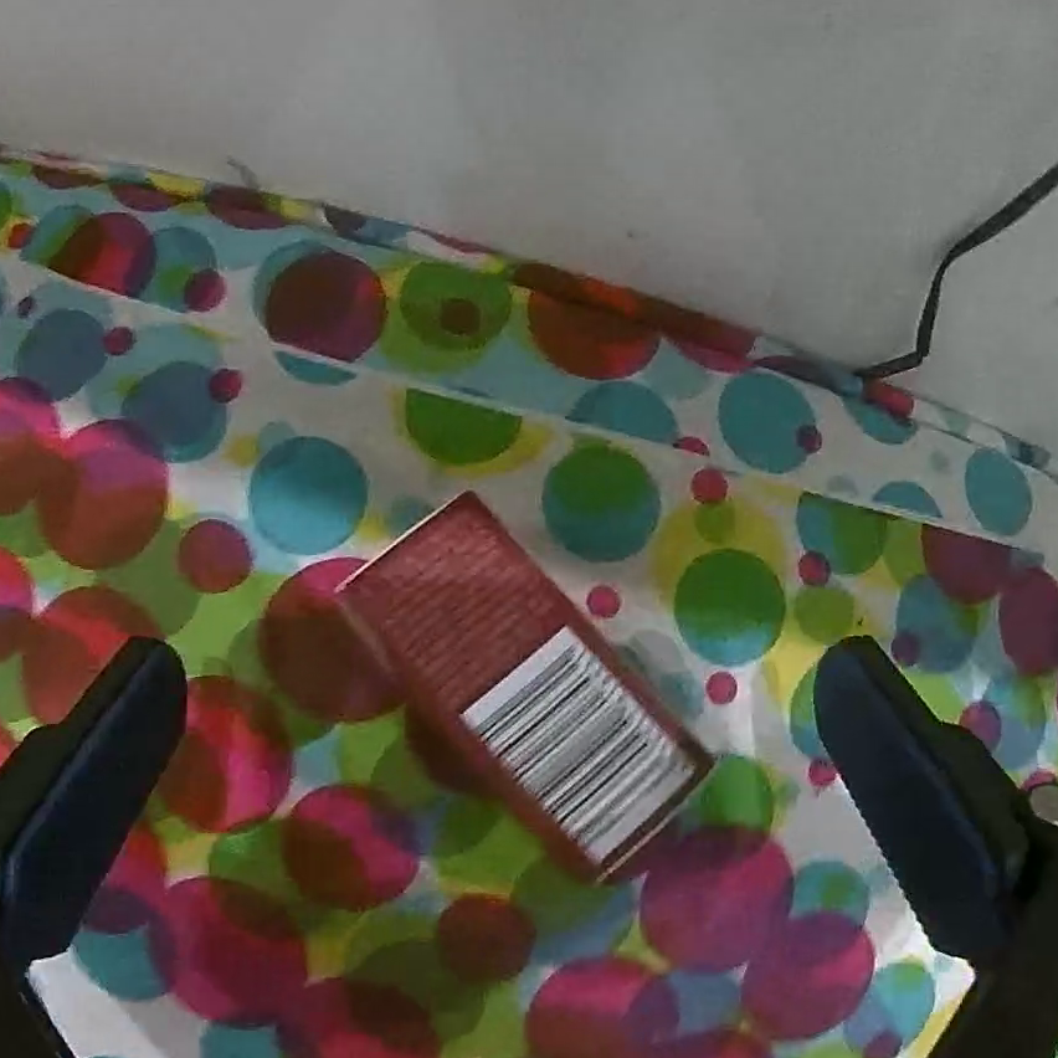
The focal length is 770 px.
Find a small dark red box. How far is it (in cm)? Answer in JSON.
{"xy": [507, 651], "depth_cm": 11.4}
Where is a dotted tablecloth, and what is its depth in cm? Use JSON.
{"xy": [10, 452], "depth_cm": 14.7}
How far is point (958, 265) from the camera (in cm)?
13.5
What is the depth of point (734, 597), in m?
0.15
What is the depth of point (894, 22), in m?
0.10
